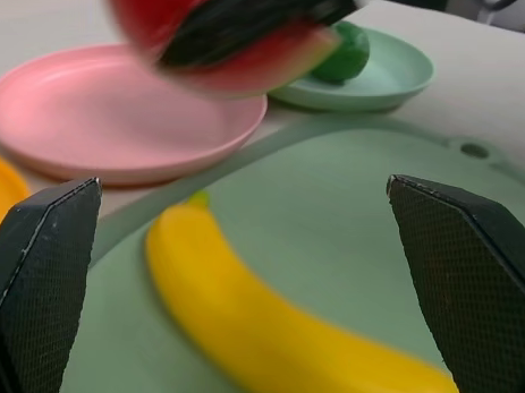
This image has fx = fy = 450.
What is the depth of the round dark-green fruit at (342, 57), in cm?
38.2
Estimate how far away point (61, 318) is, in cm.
7.5
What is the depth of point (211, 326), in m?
0.169
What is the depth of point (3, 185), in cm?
25.0
